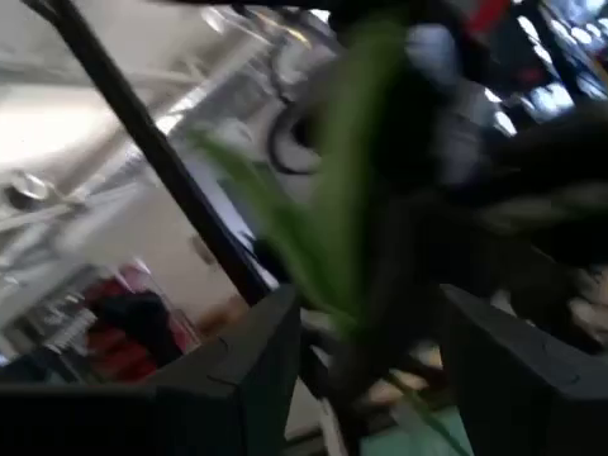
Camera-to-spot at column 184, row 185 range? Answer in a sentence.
From the viewpoint of this photo, the spot at column 184, row 185 is 0.62 meters away.
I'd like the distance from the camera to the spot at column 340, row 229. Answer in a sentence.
Relative to the camera, the spot at column 340, row 229 sits at a depth of 0.17 meters.
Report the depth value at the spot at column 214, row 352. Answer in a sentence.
The estimated depth of the spot at column 214, row 352 from the camera is 0.07 meters.
